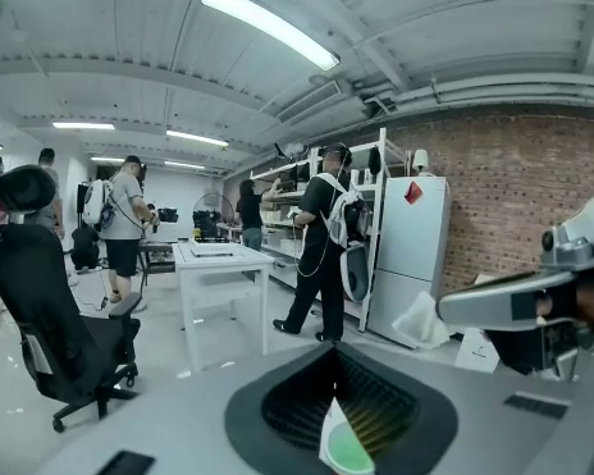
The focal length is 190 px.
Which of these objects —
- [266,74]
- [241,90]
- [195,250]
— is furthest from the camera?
[241,90]

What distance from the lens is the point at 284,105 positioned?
277.1cm

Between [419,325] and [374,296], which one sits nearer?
[419,325]

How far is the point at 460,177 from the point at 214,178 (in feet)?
19.65

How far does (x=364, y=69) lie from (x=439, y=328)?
2.62 m

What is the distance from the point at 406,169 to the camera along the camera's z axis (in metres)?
1.90

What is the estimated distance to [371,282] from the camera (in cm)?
169.3

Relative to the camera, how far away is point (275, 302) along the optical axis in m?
2.34

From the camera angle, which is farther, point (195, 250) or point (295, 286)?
point (295, 286)

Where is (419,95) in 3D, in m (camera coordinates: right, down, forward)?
(1.160, -1.454, 1.443)

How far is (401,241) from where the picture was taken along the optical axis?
1.46 m

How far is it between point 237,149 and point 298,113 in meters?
2.51

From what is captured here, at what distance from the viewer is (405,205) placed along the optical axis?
143.2 cm

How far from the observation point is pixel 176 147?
4601mm

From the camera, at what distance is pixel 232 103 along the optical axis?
2.48 meters

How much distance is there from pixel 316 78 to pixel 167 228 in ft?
8.25

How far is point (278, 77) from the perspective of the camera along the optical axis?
82.78 inches

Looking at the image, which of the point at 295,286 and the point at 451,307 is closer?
the point at 451,307

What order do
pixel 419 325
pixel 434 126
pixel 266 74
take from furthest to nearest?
pixel 266 74 → pixel 434 126 → pixel 419 325

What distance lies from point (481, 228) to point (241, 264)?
209.3 centimetres

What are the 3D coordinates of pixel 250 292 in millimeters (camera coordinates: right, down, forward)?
(-317, 364, 1261)

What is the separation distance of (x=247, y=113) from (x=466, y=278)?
157.27 inches

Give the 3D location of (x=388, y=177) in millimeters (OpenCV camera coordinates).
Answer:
(858, -588, 1667)
